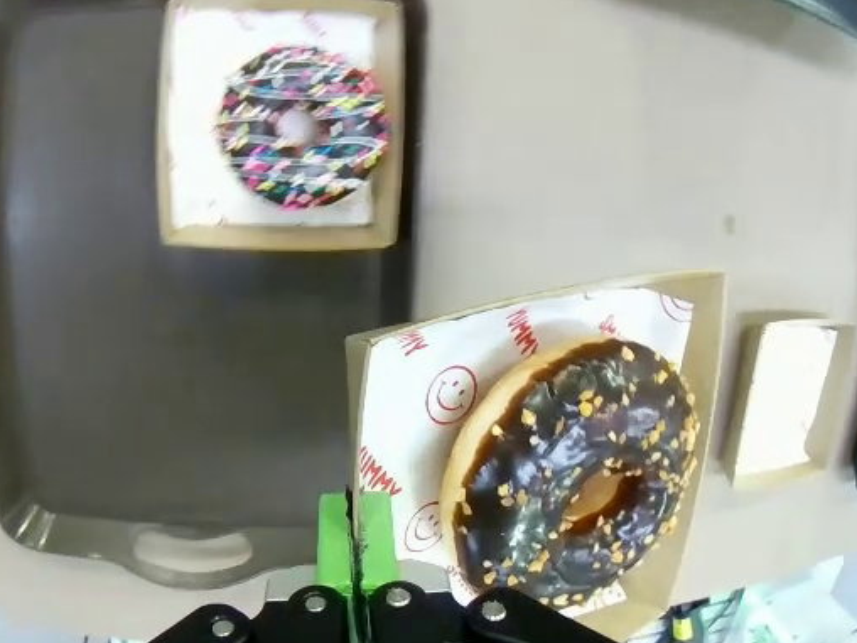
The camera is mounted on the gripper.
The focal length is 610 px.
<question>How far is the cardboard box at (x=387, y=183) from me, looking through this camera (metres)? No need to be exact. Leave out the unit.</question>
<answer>0.34</answer>
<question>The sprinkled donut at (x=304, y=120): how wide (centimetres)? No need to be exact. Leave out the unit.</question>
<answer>9</answer>
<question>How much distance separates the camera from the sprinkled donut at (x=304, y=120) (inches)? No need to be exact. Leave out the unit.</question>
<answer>13</answer>
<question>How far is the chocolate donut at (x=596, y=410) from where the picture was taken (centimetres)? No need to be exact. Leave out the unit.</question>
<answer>15</answer>
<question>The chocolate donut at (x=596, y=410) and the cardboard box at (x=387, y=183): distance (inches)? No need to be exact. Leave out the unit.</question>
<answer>9</answer>
